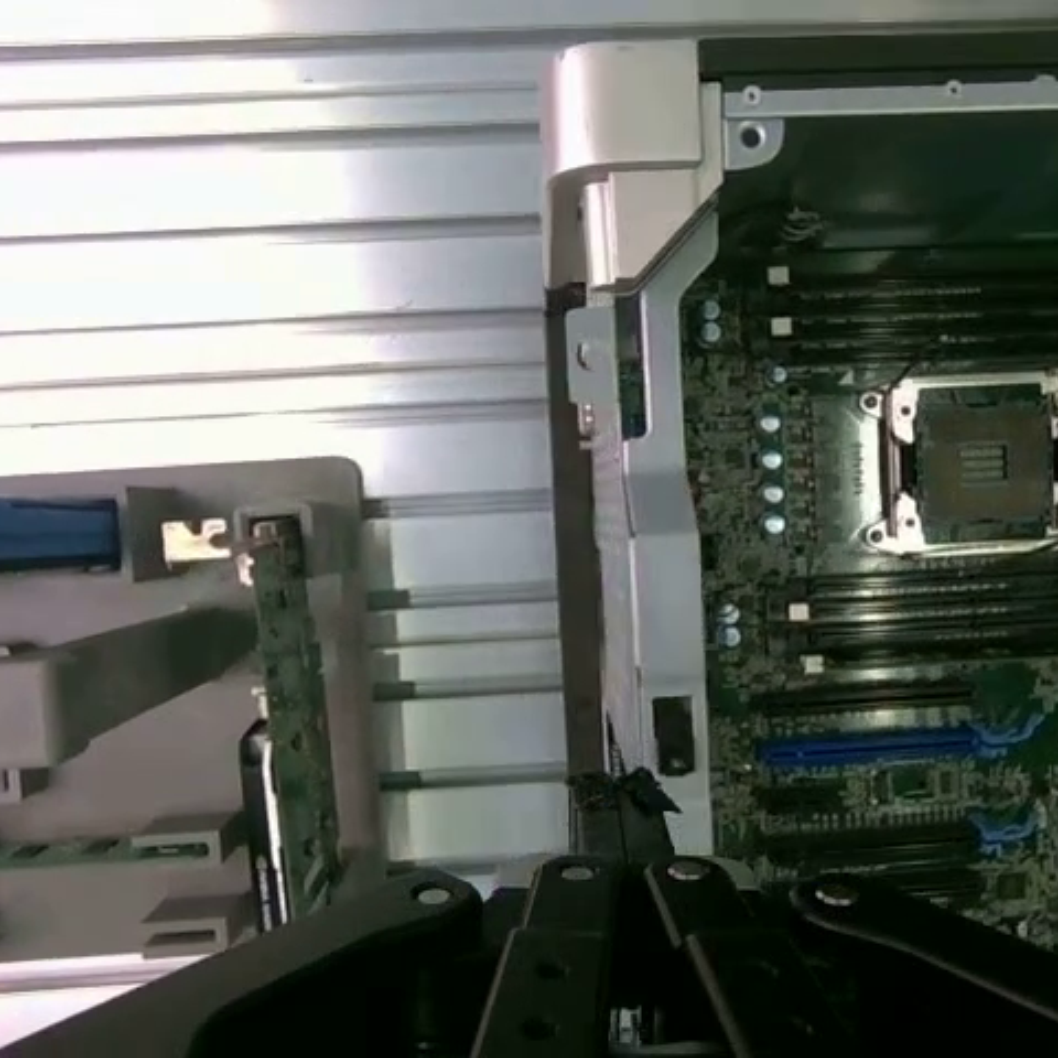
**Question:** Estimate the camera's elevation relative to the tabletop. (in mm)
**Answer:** 378 mm.

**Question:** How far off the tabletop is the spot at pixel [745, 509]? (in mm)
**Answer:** 19 mm.

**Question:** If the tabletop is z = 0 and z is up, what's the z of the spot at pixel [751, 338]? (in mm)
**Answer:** 24 mm.

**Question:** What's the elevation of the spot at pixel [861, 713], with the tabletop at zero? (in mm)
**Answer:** 19 mm.

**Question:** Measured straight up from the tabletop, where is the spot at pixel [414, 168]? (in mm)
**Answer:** 0 mm.

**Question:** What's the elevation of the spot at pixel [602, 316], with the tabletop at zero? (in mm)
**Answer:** 154 mm.

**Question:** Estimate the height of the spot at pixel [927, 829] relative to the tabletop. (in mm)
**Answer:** 20 mm.

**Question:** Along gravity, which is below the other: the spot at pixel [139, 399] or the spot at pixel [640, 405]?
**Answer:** The spot at pixel [139, 399].

